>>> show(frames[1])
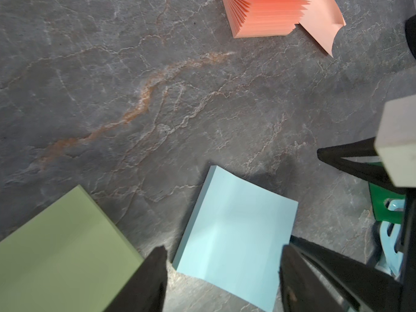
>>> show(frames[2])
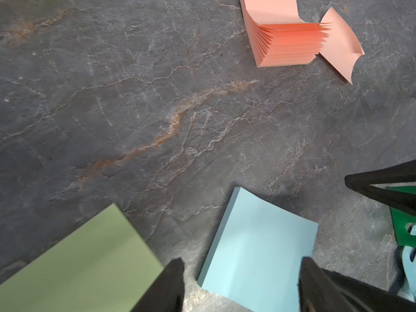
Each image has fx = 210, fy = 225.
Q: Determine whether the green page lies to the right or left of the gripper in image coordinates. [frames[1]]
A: left
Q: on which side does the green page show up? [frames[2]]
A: left
